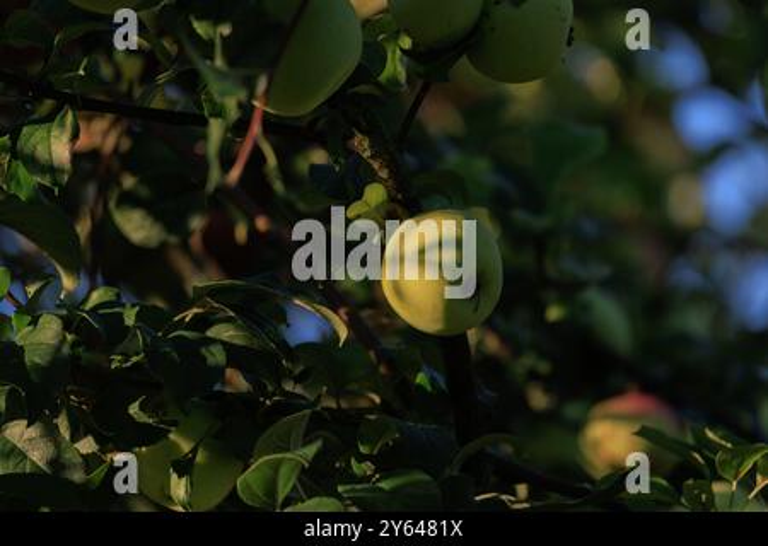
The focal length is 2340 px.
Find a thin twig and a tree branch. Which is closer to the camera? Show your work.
Thin twig: pixel (246, 145), depth ≈ 115.5 cm
Tree branch: pixel (413, 113), depth ≈ 131.7 cm
Compare the depths: 115.5 < 131.7
Answer: thin twig
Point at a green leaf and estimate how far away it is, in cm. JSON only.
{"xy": [395, 493], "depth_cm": 122.9}
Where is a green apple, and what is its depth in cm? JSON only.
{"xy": [432, 290], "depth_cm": 128.3}
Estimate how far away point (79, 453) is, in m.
1.308
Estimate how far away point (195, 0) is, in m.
1.218
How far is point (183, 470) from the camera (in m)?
1.304
